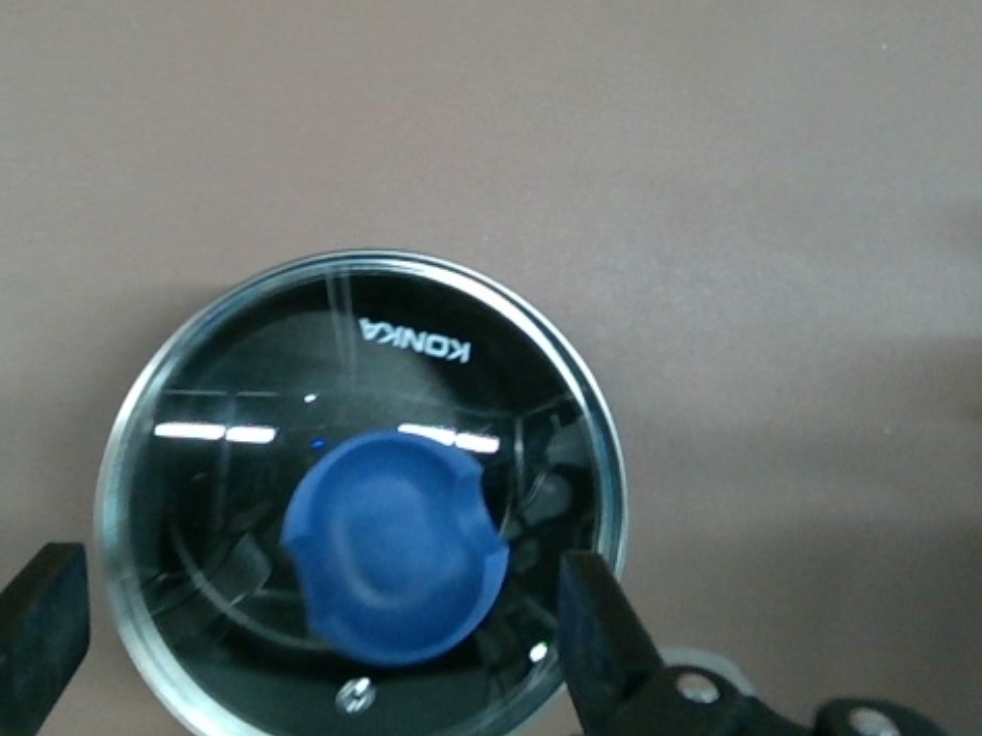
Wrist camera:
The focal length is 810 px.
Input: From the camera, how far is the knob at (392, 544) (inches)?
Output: Its depth is about 8.4 in.
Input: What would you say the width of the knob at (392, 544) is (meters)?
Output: It's about 0.055 m across.
